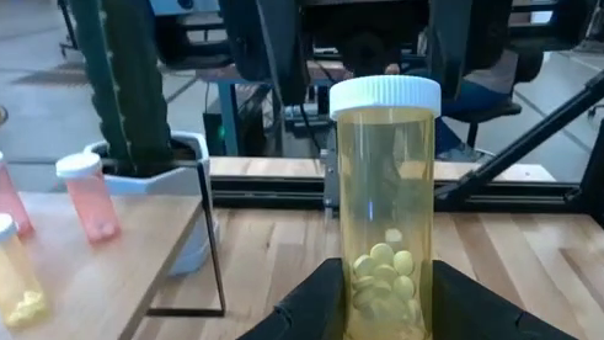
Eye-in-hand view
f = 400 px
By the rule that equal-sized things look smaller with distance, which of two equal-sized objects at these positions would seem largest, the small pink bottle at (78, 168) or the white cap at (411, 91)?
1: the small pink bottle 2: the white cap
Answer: 2: the white cap
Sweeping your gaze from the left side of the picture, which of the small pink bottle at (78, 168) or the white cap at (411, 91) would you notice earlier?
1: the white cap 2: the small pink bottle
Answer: 2: the small pink bottle
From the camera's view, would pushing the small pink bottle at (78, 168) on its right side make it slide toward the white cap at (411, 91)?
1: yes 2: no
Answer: 2: no
